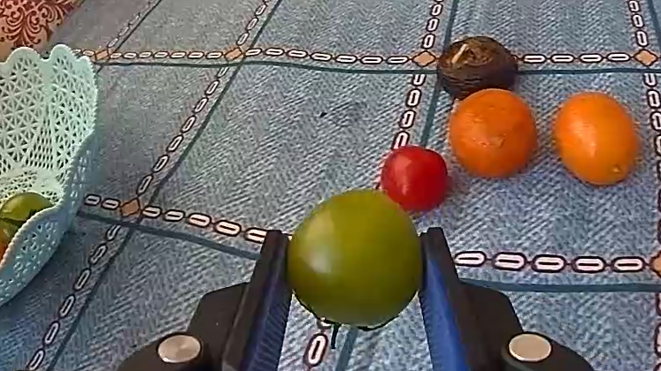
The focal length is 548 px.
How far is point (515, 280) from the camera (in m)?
0.195
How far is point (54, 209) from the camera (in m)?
0.204
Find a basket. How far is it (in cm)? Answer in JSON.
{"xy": [7, 125], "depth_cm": 32.0}
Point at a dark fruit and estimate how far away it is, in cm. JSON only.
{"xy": [475, 66], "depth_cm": 26.7}
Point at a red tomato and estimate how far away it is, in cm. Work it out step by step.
Location: (416, 176)
Endpoints: (389, 153), (443, 201)
Span in the image = √((443 − 389)² + (201 − 153)²) = 72 px
Actual span ≈ 3.1 cm
Depth = focal length × actual span ÷ span in the image = 548 × 3.1 ÷ 72 = 23.6 cm
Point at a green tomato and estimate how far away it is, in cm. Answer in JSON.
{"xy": [353, 258], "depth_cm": 10.4}
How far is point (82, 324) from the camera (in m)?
0.213
